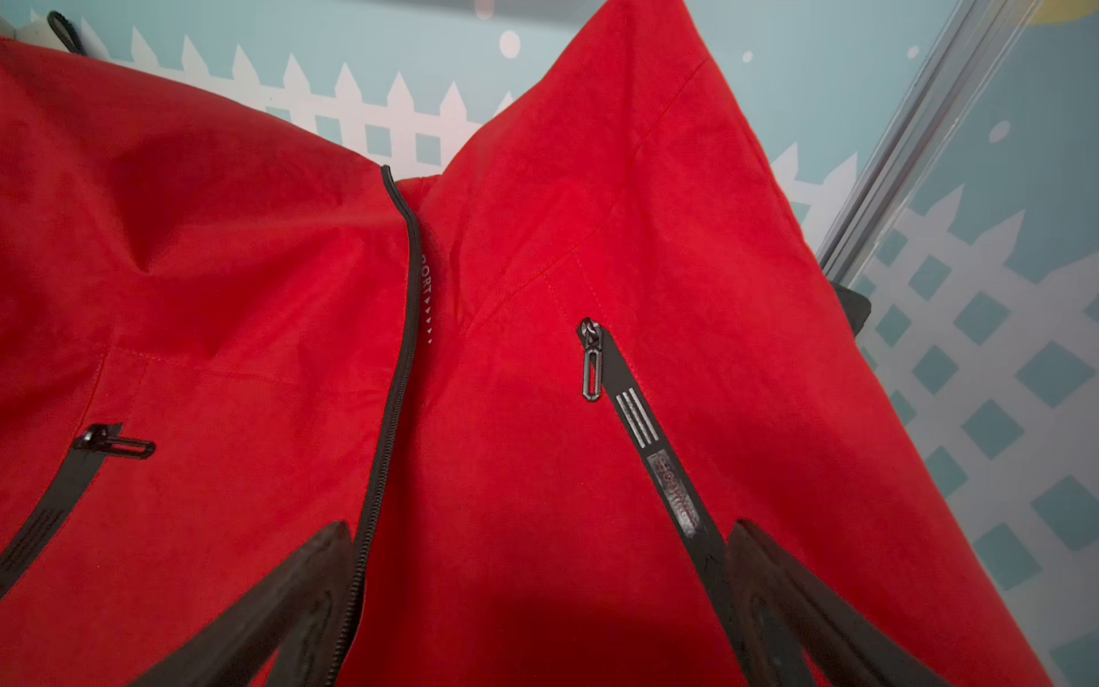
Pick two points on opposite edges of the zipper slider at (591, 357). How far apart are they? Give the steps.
Physical size ~ 4.0 cm
Endpoints: (590, 318), (594, 401)
Size in the image = sqrt((594 - 590)**2 + (401 - 318)**2) = 83 px
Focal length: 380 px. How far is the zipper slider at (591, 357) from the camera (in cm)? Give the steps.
Depth = focal length * physical size / size in the image = 380 * 4.0 / 83 = 18.3 cm
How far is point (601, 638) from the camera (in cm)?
15.3
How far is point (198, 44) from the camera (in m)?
0.43
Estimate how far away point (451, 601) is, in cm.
16.6
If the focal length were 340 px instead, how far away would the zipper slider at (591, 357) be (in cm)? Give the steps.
Depth = focal length * physical size / size in the image = 340 * 4.0 / 83 = 16.4 cm
